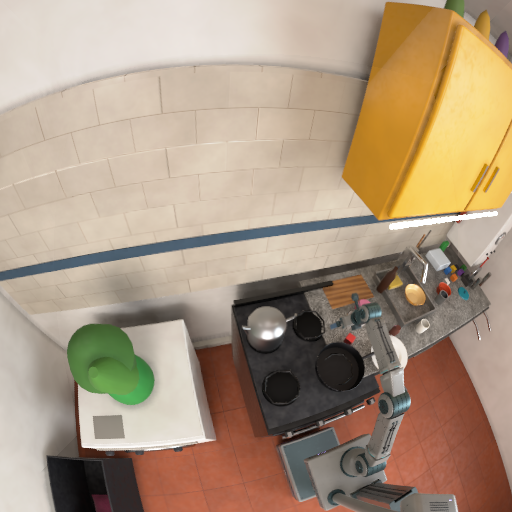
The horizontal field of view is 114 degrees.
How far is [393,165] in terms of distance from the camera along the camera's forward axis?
0.693 m

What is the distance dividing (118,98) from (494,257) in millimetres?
3001

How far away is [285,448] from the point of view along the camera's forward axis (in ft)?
4.793

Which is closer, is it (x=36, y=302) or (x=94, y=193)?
(x=94, y=193)

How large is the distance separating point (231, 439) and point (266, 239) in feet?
5.236

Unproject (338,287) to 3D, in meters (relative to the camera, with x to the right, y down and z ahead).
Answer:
(0.538, 0.206, 1.613)

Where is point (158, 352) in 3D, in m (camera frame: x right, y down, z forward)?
(-0.544, 0.538, 1.297)

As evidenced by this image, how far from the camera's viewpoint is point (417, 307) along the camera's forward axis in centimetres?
154.1

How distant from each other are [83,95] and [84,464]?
2.486m

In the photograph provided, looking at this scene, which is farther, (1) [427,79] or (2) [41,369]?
(2) [41,369]

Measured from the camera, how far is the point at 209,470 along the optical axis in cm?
148.0

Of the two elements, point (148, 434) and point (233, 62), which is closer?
point (233, 62)

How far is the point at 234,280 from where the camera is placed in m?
1.525

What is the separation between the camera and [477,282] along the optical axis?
1617 millimetres

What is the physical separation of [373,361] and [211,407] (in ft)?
4.410

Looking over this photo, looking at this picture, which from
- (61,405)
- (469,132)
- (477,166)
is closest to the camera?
(469,132)

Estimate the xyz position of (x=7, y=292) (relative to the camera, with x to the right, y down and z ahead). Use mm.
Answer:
(-1495, 220, 1024)

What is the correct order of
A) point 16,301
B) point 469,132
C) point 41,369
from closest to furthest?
point 469,132
point 16,301
point 41,369

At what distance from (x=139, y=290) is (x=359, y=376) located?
1.308m

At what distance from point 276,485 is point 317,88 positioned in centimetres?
247.0

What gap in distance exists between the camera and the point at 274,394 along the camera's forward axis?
1.145 m

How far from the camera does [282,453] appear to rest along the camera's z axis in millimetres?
1440

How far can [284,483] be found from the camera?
1442 millimetres
